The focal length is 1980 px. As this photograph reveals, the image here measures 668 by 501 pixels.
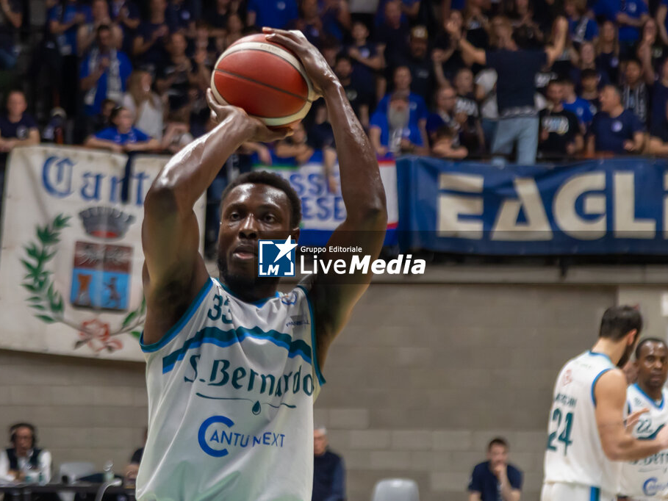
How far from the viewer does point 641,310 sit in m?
19.0

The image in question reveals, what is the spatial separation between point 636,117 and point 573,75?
1.40m

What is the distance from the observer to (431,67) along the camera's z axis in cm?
2108

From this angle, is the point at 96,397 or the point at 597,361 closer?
the point at 597,361

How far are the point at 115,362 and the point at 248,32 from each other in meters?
4.13

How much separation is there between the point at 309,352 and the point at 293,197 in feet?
1.63

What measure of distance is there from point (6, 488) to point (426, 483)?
5710mm

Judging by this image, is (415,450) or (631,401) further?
(415,450)

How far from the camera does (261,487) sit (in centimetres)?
503

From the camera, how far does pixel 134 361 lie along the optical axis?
1882 centimetres

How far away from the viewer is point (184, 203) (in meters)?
4.81

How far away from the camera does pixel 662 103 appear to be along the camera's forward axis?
2054cm

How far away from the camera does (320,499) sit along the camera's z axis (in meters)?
15.7

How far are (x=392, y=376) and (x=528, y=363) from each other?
131 centimetres

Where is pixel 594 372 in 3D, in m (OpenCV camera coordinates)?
(1.35, 0.63, 10.23)

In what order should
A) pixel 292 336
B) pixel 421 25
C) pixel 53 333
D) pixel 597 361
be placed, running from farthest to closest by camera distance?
1. pixel 421 25
2. pixel 53 333
3. pixel 597 361
4. pixel 292 336

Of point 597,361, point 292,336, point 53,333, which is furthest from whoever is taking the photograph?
point 53,333

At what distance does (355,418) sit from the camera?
19048 millimetres

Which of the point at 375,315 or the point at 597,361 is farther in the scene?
the point at 375,315

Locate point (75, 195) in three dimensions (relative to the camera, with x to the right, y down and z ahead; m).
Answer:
(-2.43, -0.52, 18.57)

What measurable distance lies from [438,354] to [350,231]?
13777 mm

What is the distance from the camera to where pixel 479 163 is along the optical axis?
1885 centimetres

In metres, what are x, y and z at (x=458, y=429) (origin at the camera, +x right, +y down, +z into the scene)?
(1.19, 1.71, 18.96)
